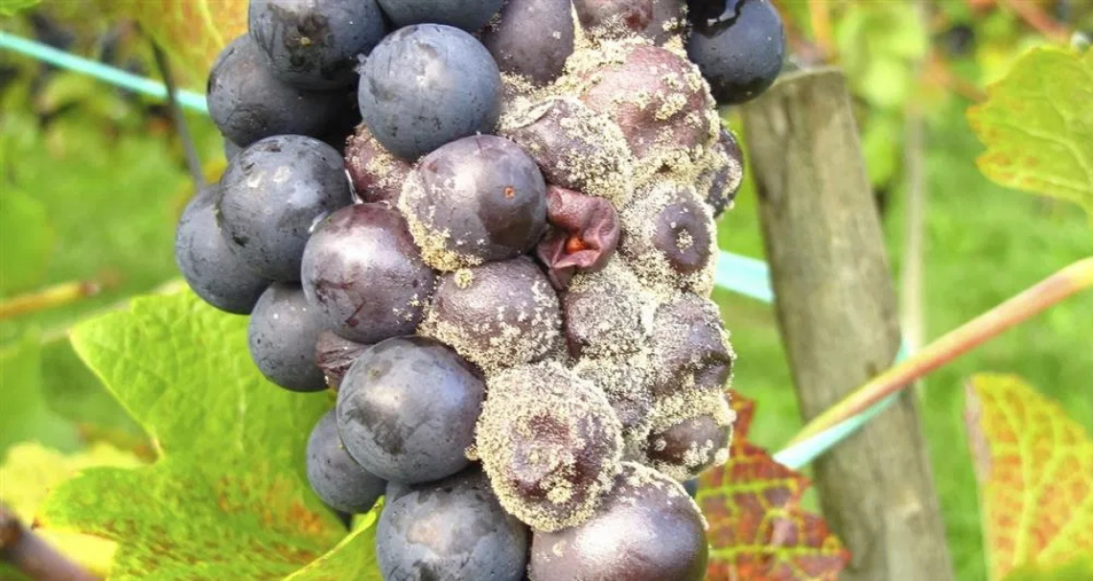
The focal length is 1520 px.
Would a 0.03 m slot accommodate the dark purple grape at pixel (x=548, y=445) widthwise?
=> yes
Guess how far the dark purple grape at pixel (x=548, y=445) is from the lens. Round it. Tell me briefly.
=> Approximately 0.16 m.
